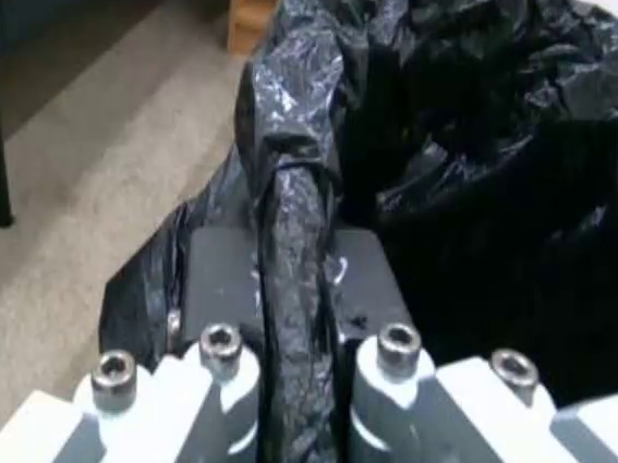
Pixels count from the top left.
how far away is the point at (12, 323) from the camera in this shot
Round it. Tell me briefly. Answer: I'd estimate 57 cm.
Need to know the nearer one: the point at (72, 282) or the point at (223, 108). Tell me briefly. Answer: Going with the point at (72, 282).
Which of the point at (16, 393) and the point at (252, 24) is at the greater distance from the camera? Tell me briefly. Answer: The point at (252, 24) is the farther one.
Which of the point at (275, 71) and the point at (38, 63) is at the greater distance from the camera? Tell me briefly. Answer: I'd go with the point at (38, 63).
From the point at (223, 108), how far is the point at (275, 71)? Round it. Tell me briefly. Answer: Estimated: 89 cm.
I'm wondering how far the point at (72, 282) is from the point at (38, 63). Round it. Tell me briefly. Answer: I get 52 cm.
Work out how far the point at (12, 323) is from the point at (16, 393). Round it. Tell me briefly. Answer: Looks like 8 cm.
